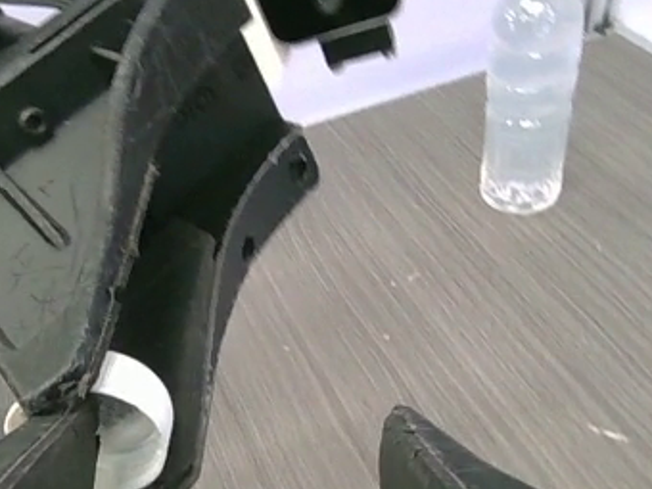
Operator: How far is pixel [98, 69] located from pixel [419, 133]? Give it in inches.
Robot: 22.9 in.
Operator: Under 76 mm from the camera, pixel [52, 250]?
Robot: No.
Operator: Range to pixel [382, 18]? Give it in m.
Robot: 0.233 m.
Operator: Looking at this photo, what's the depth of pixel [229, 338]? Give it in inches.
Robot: 21.9 in.
